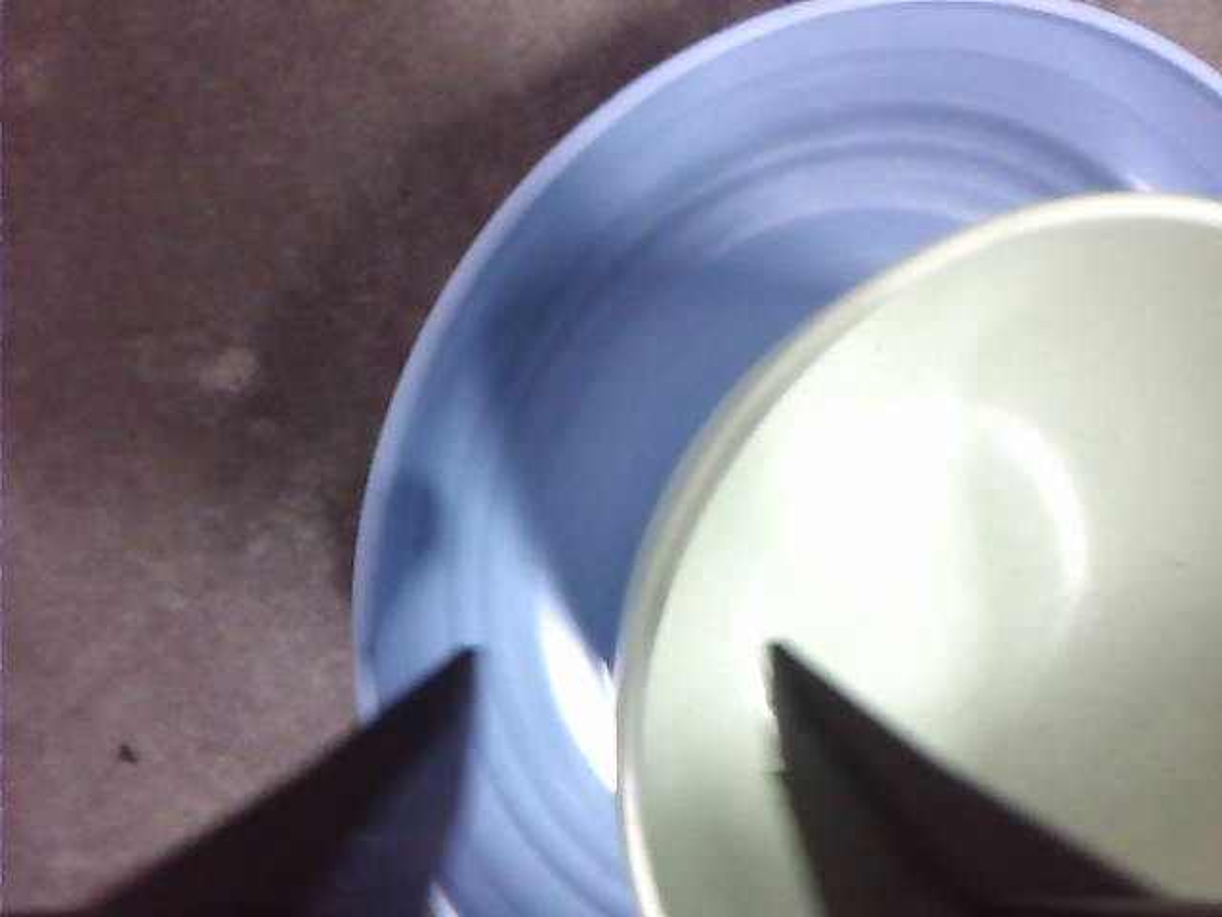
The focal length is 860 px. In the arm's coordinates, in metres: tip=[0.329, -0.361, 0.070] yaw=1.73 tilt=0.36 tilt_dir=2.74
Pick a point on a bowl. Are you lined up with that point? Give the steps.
Bowl: at (955, 575)
Going straight down, the gripper lands at: (632, 668)
Offset right in the picture ≈ 0.070 m
Offset up in the picture ≈ 0.005 m
Picture right, in the arm's axes = (cos(yaw), sin(yaw)) = (cos(1.73), sin(1.73)) = (-0.159, 0.987)
Picture up, in the arm's axes = (-sin(yaw), cos(yaw)) = (-0.987, -0.159)
Move = offset right × picture right + offset up × picture up = 0.070 × (-0.159, 0.987) + 0.005 × (-0.987, -0.159) = (-0.016, 0.068) m
Goal = tip + move = (0.329, -0.361) + (-0.016, 0.068) = (0.313, -0.293) m
Distance to move = √((-0.016)² + 0.068²) = 0.070 m
Lined up (within 0.02 m)? 0.070 ≥ 0.02, so no
